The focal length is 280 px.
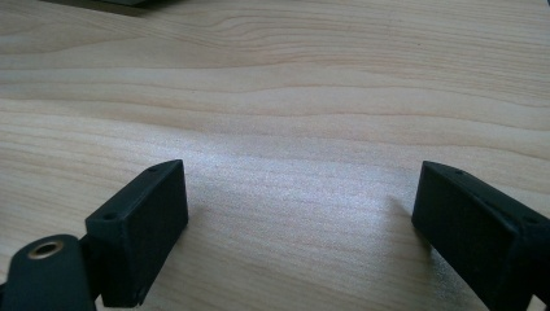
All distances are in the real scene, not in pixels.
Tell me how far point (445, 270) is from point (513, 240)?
0.049m

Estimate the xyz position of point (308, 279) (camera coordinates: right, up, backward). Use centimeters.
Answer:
(1.5, -5.2, -11.9)

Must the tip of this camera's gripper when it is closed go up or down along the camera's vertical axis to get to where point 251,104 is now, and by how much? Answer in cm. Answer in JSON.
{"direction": "up", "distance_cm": 3.9}

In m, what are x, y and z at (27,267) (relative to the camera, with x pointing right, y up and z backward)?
(-0.047, -0.021, -0.053)

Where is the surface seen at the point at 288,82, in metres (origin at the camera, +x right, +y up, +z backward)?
(0.009, 0.046, -0.175)

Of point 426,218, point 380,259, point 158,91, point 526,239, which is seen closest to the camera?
point 526,239

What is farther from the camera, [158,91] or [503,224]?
[158,91]

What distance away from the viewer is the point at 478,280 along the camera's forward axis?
0.073m

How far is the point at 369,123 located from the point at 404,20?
0.103m

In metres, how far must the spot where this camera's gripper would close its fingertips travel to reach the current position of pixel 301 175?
0.032

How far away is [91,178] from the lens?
140 millimetres

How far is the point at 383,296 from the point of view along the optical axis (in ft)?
0.381

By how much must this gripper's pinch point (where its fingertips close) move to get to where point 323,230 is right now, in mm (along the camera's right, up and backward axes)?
(14, -26, -17)

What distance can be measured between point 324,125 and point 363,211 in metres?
0.053

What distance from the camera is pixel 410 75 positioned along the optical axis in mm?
178

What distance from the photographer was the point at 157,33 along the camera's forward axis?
196 millimetres

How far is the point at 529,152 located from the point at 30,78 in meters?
0.292

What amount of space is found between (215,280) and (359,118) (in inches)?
4.47

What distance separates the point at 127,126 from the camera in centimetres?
15.6

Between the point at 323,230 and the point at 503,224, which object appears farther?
the point at 323,230

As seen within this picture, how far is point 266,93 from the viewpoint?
6.69 inches

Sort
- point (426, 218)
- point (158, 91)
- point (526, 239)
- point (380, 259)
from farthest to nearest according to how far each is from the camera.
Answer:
1. point (158, 91)
2. point (380, 259)
3. point (426, 218)
4. point (526, 239)

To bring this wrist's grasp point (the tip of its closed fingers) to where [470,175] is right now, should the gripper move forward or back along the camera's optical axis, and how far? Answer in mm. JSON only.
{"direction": "back", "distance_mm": 25}

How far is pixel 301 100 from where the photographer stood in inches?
6.60

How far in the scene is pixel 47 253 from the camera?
0.193 feet

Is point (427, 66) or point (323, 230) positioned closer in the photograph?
point (323, 230)
